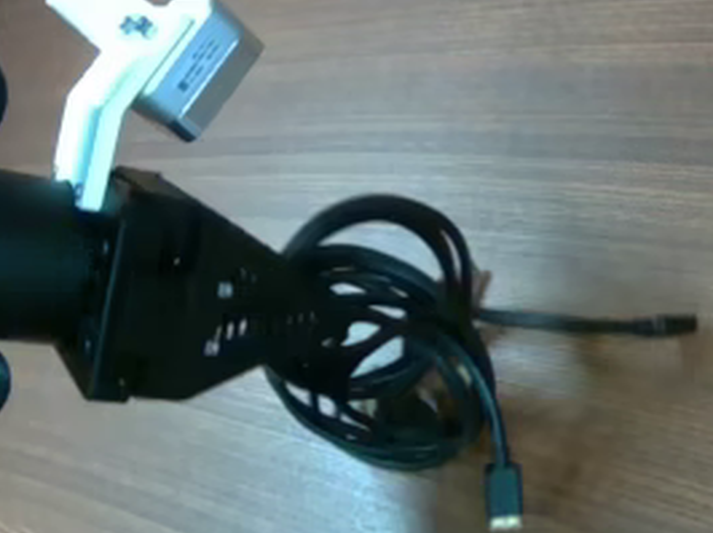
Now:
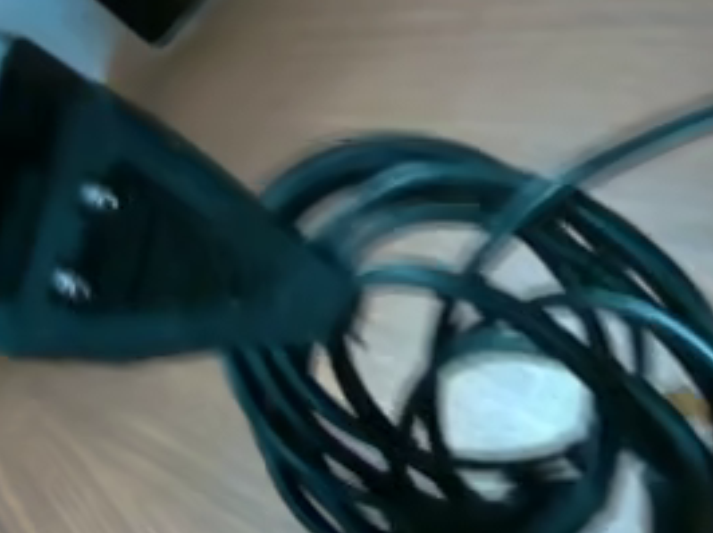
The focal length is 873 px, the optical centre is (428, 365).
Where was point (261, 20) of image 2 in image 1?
out of view
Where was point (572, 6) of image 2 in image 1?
out of view
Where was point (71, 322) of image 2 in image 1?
moved
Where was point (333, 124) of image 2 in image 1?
hidden
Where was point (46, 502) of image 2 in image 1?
out of view
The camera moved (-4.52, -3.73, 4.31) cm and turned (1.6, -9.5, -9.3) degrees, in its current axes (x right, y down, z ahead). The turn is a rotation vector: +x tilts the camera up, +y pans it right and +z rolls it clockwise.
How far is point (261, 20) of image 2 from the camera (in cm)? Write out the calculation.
Match in image 1: out of view, so can't triangulate
Estimated depth ~ 79.9 cm
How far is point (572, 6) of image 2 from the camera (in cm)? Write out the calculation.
Match in image 1: out of view, so can't triangulate
Estimated depth ~ 56.1 cm
